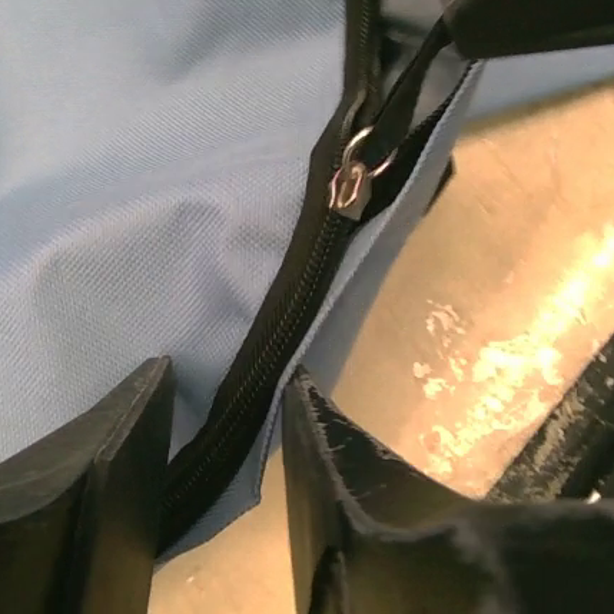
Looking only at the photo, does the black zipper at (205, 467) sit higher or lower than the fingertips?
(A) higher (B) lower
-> B
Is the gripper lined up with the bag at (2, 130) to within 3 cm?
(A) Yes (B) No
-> B
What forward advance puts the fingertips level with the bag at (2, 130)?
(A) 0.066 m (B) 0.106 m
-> A
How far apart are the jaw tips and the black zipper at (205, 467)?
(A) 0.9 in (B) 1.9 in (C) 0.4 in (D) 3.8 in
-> A
